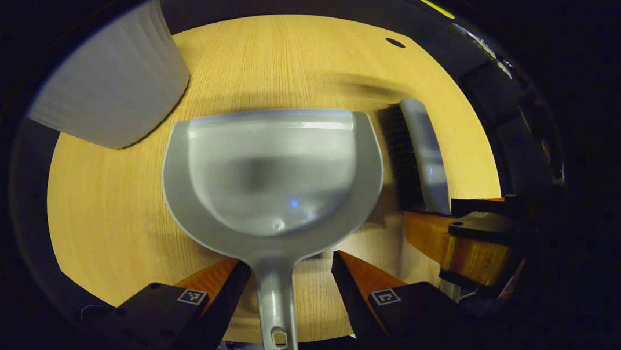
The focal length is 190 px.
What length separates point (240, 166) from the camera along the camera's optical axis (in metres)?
0.152

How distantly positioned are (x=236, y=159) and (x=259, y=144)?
0.025 meters

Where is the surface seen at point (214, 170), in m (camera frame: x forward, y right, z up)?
(0.147, -0.085, 0.006)

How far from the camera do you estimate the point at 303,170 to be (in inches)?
6.31

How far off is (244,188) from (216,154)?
0.146 ft

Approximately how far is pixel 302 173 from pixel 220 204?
0.078 metres

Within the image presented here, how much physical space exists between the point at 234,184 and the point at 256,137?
0.169ft

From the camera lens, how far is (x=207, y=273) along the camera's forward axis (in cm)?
8.8

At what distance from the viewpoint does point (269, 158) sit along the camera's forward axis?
0.157 metres

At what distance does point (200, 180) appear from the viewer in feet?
0.467

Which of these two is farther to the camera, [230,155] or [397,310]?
[230,155]

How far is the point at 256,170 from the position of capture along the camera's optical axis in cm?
15.4

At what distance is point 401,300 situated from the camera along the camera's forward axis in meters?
0.061

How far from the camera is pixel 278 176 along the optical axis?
156mm

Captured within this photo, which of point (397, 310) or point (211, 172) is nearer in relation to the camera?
point (397, 310)

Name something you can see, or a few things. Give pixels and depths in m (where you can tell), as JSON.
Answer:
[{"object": "desktop", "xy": [109, 212]}, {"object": "dustpan", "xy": [273, 177], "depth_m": 0.155}, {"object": "garbage bin", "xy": [112, 90]}]

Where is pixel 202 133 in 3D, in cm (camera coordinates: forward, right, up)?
(14.8, -10.0, 4.7)
